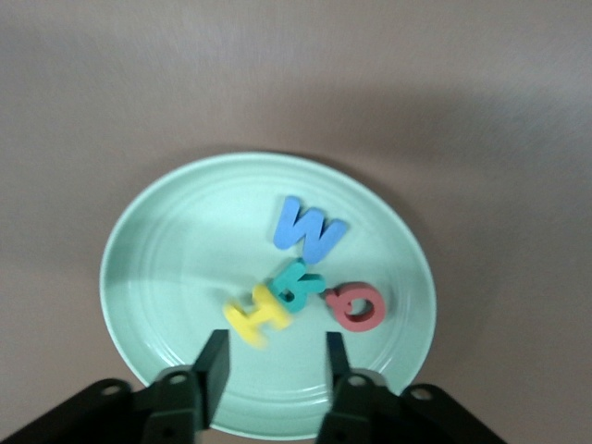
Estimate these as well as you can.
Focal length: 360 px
Taking depth into account, what's the distance between the teal letter seen at (x=298, y=284) and the spot at pixel (x=361, y=311) in centimeters? Return JSON. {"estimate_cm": 4.6}
Looking at this photo, is the spot at pixel (x=287, y=282) or the spot at pixel (x=401, y=27) farther from where the picture was taken? Return JSON. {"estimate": "spot at pixel (x=287, y=282)"}
Depth to the teal letter seen at (x=298, y=284), please. I need it in centimeters. Return JSON. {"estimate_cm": 22.0}
What's the range from the camera to the spot at pixel (x=555, y=162) in centimeters? Return JSON. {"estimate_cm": 19.4}
depth from camera for the spot at pixel (x=449, y=332)
I need it in centimeters. Return JSON. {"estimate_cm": 23.7}
So which is further, the spot at pixel (x=361, y=311) or the spot at pixel (x=444, y=97)? Return JSON. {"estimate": "spot at pixel (x=361, y=311)"}
What's the camera's distance to the spot at pixel (x=314, y=182) in centimeters? Return JSON. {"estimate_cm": 19.6}
